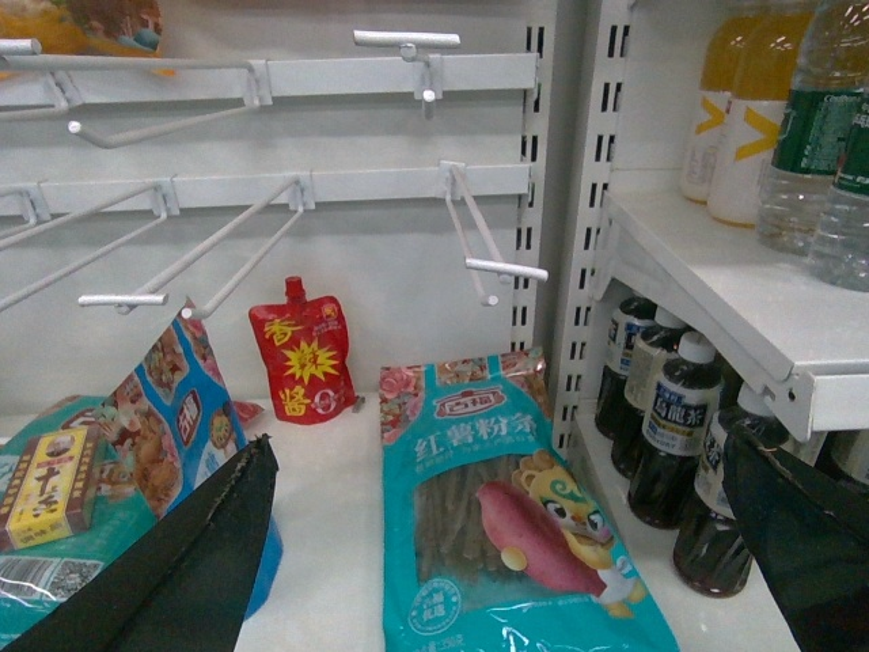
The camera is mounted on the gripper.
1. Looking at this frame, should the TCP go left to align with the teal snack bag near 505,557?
no
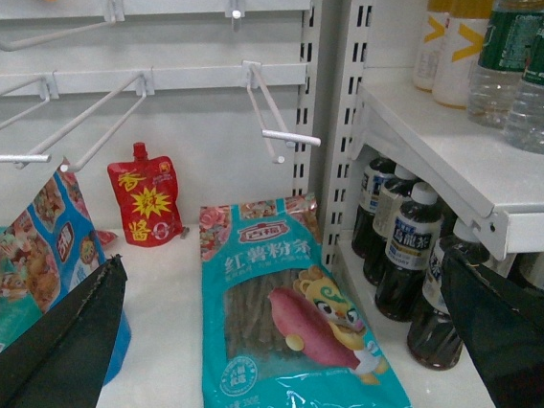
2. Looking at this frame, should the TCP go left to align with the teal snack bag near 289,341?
no
